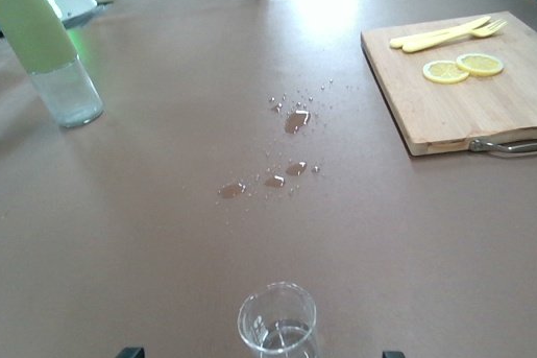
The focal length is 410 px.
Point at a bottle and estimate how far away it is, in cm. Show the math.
Location: (39, 40)
Edges: (12, 49), (59, 22)
Size in pixels = √((59 − 12)² + (49 − 22)²) = 54 px
Real size ≈ 6.7 cm
Depth = focal length × real size ÷ size in pixels = 410 × 6.7 ÷ 54 = 50.9 cm
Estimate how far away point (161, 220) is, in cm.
41.1
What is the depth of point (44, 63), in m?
0.523
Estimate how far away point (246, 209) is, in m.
0.408
